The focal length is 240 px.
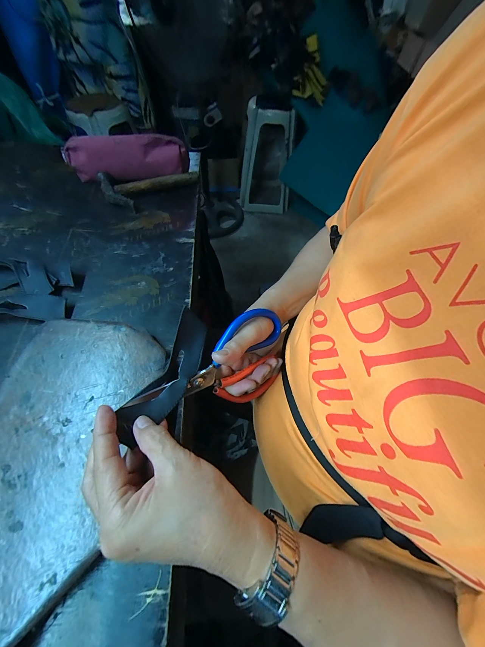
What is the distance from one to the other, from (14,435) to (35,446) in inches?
1.03

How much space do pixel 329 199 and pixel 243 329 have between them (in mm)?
1568

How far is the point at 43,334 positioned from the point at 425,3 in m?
1.66

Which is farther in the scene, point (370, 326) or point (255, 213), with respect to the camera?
point (255, 213)

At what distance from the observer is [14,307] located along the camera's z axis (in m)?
0.31

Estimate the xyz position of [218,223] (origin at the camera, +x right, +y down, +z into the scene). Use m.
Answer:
(-0.152, -0.643, 1.527)

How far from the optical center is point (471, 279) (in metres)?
0.14

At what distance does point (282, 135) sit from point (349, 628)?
1.94 m

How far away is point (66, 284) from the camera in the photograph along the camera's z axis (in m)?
0.34

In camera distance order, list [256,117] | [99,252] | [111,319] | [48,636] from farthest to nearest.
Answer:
[256,117] > [99,252] > [111,319] > [48,636]

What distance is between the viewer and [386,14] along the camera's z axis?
3.868 ft

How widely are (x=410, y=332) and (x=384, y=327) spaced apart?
0.057ft

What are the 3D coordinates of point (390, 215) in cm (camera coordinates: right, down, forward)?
(11.5, -8.4, 18.4)

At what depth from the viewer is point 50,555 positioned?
0.598 feet

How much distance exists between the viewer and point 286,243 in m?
1.50

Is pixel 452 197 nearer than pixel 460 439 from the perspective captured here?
No

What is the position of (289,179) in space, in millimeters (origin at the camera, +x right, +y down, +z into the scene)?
(277, -854, 1406)

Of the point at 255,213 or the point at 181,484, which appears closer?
the point at 181,484

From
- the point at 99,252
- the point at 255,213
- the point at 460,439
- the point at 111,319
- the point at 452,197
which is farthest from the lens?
the point at 255,213

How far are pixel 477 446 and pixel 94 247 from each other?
0.49 metres

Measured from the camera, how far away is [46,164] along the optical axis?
0.50 metres

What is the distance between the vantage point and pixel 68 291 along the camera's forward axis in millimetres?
336

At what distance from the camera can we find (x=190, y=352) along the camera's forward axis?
0.25 meters
